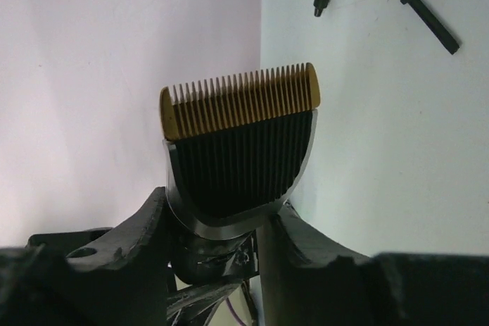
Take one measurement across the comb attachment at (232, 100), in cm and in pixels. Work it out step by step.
Real size ≈ 4.6 cm
Edges: (161, 116), (317, 81)
Size in pixels = √((317 - 161)² + (116 - 81)²) = 160 px
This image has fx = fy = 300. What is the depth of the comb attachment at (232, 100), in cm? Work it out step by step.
Distance = focal length × real size / size in pixels = 300 × 4.6 / 160 = 8.6 cm
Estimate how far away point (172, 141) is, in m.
0.086
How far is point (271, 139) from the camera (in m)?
0.090
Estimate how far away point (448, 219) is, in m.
0.213
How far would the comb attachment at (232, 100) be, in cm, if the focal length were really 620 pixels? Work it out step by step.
Distance = focal length × real size / size in pixels = 620 × 4.6 / 160 = 17.8 cm
